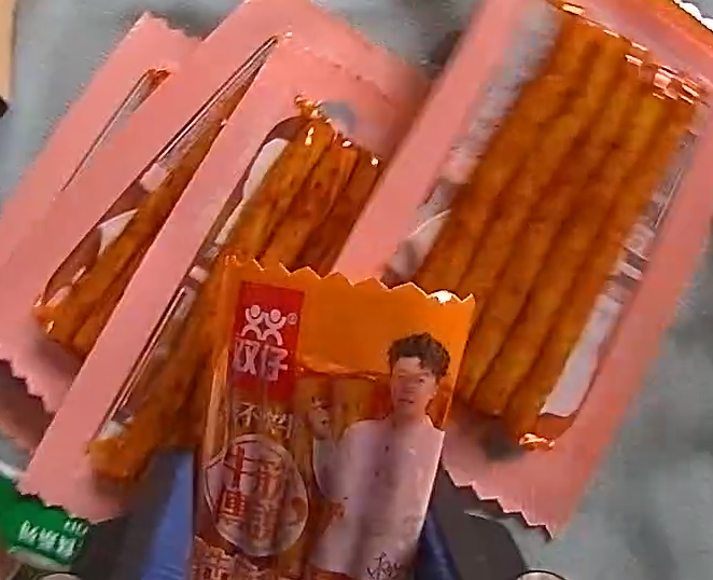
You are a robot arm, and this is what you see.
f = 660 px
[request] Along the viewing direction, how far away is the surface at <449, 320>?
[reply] 3.6 inches
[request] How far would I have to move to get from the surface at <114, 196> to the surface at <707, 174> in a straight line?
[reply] 5.0 inches
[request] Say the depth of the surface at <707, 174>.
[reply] 4.8 inches
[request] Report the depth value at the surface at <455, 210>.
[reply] 5.0 inches
